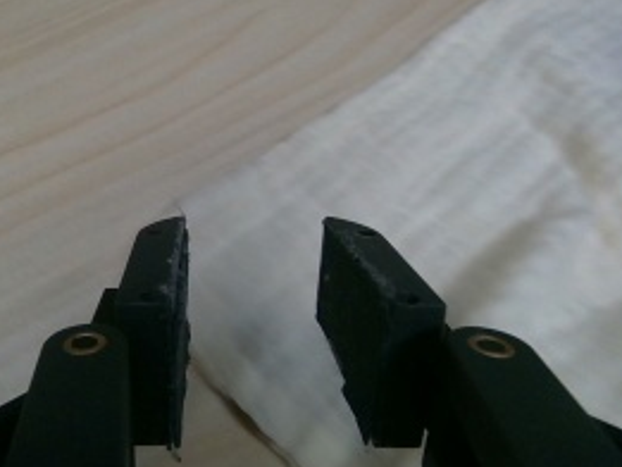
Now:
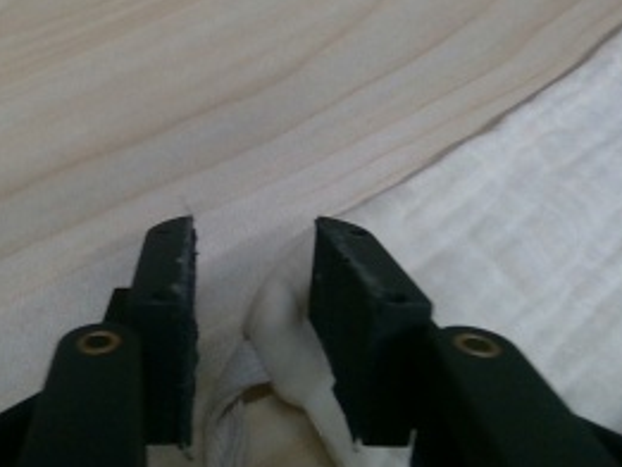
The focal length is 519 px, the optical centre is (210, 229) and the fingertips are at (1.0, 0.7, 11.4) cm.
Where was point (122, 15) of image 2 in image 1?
[43, 39]
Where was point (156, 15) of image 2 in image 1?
[70, 38]
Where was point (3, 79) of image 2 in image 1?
out of view
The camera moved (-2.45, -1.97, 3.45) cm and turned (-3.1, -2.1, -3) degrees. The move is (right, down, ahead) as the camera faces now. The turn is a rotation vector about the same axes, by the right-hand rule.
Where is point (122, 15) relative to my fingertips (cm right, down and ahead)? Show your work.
In image 1: (43, 39)
Lens distortion: small
Without the rotation = (43, 39) rotated by (3.1, 2.1, 3) degrees = (71, 1)
Disparity in x = 71 - 122 = -51 px
Pixels from centre = 71 - 210 = -139 px
Depth = (focal length * move right - pixels from centre * move ahead) / disparity = (519 * (-2.45) - (-139) * 3.45) / (-51) = (-1271.55 - (-479.55)) / (-51) = -792 / (-51) = 15.5 cm
Right of the camera = (x - centre x) * depth / focal length = (122 - 210) * 15.5 / 519 = -2.6 cm
Down from the camera = (y - centre y) * depth / focal length = (15 - 229) * 15.5 / 519 = -6.4 cm
From the fingertips = (right, down, depth) - fingertips = (-2.6, -6.4, 15.5) - (1.0, 0.7, 11.4) = (-3.6, -7.1, 4.1) cm
Would the fingertips close on that exact spot? no
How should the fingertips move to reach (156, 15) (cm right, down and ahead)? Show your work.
In image 1: (70, 38)
Lens distortion: small
Without the rotation = (70, 38) rotated by (3.1, 2.1, 3) degrees = (98, 1)
Disparity in x = 98 - 156 = -58 px
Pixels from centre = 98 - 210 = -112 px
Depth = (focal length * move right - pixels from centre * move ahead) / disparity = (519 * (-2.45) - (-112) * 3.45) / (-58) = (-1271.55 - (-386.4)) / (-58) = -885.15 / (-58) = 15.3 cm
Right of the camera = (x - centre x) * depth / focal length = (156 - 210) * 15.3 / 519 = -1.6 cm
Down from the camera = (y - centre y) * depth / focal length = (15 - 229) * 15.3 / 519 = -6.3 cm
From the fingertips = (right, down, depth) - fingertips = (-1.6, -6.3, 15.3) - (1.0, 0.7, 11.4) = (-2.6, -7.0, 3.9) cm
Would the fingertips close on that exact spot? no
